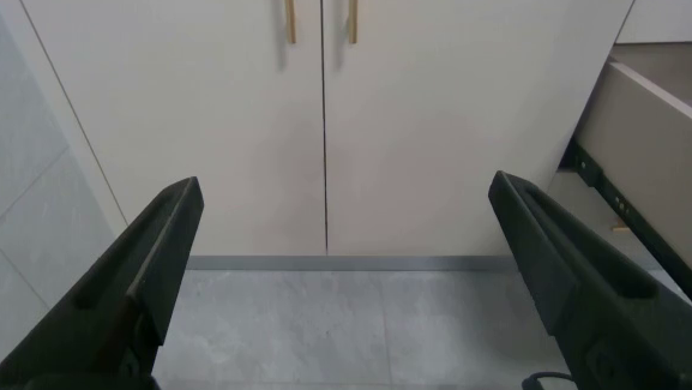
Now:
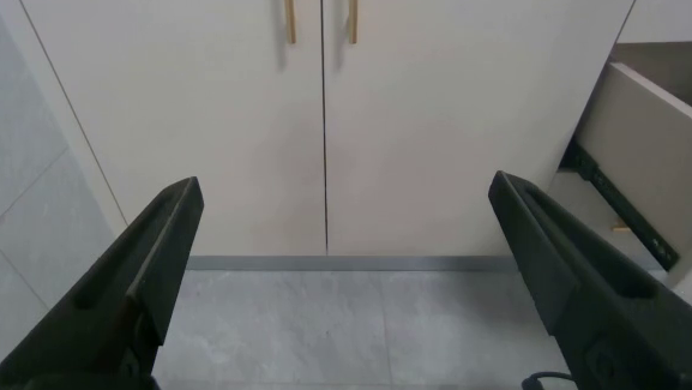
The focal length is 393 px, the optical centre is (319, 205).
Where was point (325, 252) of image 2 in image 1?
[325, 252]
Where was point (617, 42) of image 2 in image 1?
[616, 42]
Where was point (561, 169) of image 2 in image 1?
[561, 169]
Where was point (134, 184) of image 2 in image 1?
[135, 184]
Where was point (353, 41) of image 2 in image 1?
[353, 41]
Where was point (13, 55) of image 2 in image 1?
[14, 55]
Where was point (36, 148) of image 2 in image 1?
[36, 148]
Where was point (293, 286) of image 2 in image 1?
[293, 286]
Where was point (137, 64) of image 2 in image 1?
[137, 64]
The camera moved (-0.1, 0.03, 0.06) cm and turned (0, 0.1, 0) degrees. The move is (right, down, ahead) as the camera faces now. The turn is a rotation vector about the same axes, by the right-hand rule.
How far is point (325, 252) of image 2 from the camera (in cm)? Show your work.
In image 1: (325, 252)
Lens distortion: small
With the camera's turn undone = (325, 252) rotated by (0, -0.1, 0) degrees = (324, 252)
Shift in x = 324 − 325 = -1 px, too small to triangulate
Depth by eye ≈ 86.4 cm
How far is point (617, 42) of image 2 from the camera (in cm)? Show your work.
In image 1: (616, 42)
Lens distortion: small
With the camera's turn undone = (616, 42) rotated by (0, -0.1, 0) degrees = (615, 42)
Shift in x = 615 − 617 = -2 px, too small to triangulate
Depth by eye ≈ 54.4 cm
